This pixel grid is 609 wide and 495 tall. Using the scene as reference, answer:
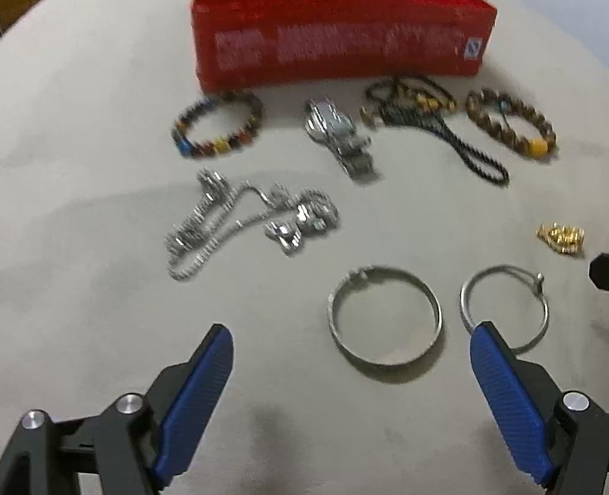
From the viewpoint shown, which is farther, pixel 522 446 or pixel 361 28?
pixel 361 28

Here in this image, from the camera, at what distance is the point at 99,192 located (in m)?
0.199

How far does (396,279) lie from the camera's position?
0.554ft

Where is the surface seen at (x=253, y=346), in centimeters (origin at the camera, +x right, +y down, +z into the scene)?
(-2.2, 4.1, 15.1)

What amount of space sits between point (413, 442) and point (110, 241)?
0.566 ft

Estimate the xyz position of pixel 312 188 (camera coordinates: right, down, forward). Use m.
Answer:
(0.004, -0.032, 0.201)

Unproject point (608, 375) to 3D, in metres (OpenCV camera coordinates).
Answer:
(0.151, 0.069, 0.134)

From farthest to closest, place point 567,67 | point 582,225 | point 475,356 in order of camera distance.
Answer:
point 567,67 > point 582,225 > point 475,356

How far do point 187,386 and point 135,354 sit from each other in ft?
0.250

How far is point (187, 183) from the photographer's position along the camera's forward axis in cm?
20.2

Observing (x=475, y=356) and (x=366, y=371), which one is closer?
(x=475, y=356)

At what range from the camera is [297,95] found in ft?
0.836

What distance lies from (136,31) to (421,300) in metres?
0.400

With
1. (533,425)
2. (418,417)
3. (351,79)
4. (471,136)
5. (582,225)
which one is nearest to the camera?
(533,425)

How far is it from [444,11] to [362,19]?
0.068 metres

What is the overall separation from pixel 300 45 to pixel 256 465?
0.255m

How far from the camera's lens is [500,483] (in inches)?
4.46

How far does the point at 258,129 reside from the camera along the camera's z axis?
0.758 ft

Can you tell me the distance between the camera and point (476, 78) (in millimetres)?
285

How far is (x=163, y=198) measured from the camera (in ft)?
0.644

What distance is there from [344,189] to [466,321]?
0.313 ft

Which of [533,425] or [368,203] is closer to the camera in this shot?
[533,425]

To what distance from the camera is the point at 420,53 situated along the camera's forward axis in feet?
0.852
